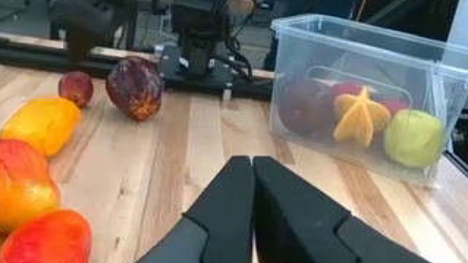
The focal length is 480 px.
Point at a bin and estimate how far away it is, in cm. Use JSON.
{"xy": [354, 66], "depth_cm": 55.8}
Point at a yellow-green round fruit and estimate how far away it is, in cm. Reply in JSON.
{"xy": [412, 141], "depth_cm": 55.2}
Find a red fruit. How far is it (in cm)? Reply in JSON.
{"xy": [132, 83], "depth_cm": 61.3}
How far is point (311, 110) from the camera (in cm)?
60.6
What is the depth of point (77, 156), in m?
0.51
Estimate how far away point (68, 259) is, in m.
0.29
